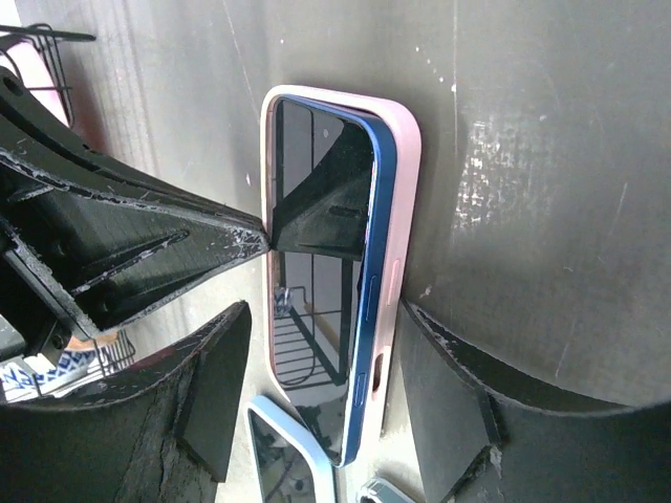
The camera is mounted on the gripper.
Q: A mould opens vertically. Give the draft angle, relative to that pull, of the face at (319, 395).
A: 83 degrees.
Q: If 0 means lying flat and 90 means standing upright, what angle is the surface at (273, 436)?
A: 3 degrees.
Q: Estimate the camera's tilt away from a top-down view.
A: 51 degrees.
